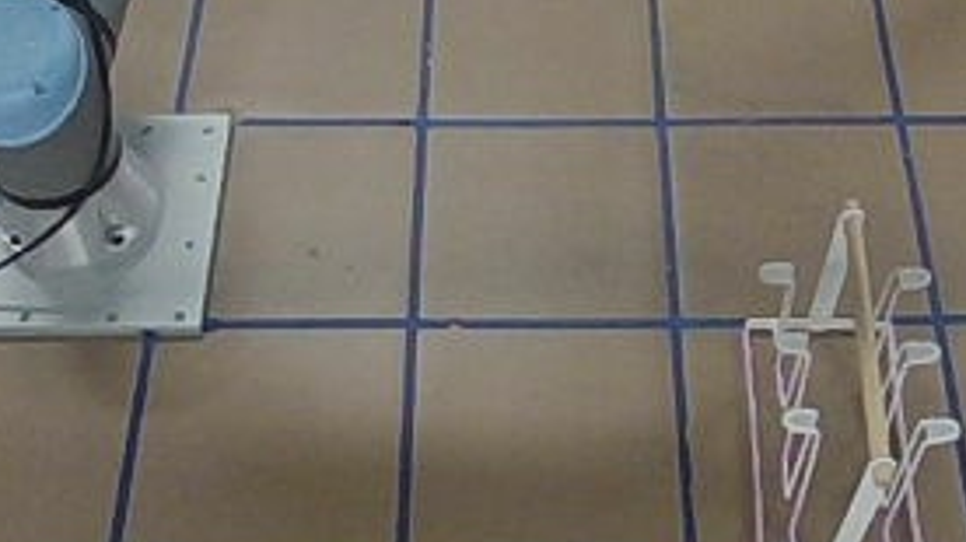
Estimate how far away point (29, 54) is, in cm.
102.7
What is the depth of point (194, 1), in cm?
138.7
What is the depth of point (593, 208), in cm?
124.7
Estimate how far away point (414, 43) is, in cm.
135.1
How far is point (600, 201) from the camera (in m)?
1.253
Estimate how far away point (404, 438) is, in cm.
112.2
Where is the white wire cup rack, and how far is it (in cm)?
(841, 466), 110.5 cm
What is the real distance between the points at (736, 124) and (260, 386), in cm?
54.2
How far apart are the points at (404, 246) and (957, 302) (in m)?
0.519
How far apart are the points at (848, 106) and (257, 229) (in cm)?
60.5
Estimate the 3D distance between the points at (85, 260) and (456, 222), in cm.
34.4
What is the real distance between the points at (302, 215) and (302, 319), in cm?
12.0
